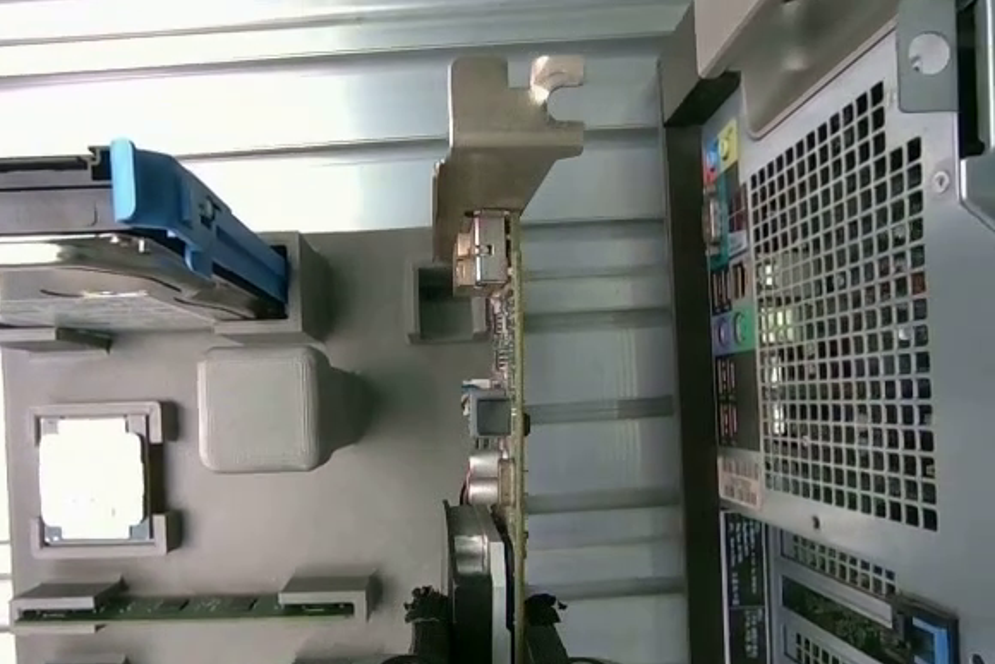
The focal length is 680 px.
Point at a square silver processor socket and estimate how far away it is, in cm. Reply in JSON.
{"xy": [100, 464], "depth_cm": 27.9}
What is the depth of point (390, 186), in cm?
29.6
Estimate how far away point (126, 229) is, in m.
0.14
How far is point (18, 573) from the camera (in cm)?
29.6
